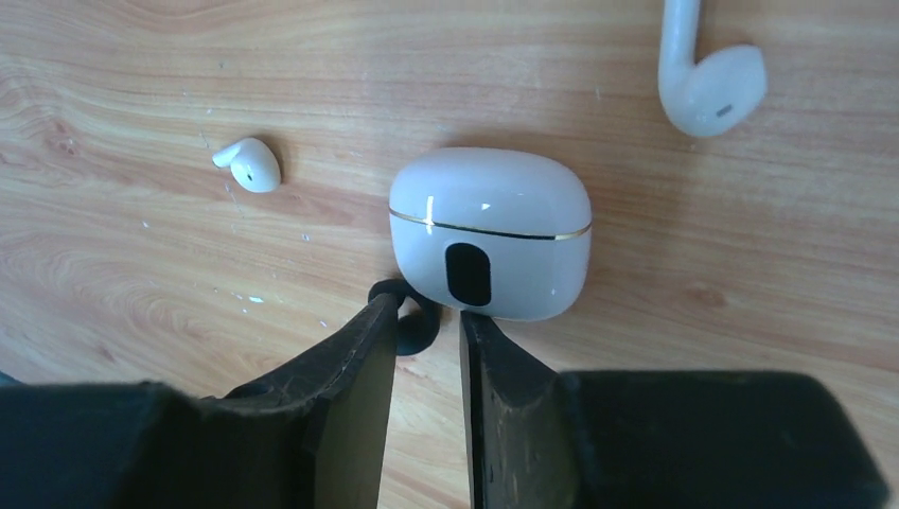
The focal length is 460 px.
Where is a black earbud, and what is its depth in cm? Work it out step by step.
Pixel: (420, 323)
Opposite edges: (391, 278), (428, 347)
Apparent span = √((428 − 391)² + (347 − 278)²) = 78 px
Actual span ≈ 2.7 cm
Depth = focal length × actual span ÷ apparent span = 460 × 2.7 ÷ 78 = 15.9 cm
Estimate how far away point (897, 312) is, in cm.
9.8
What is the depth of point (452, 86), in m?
0.120
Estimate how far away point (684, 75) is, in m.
0.090
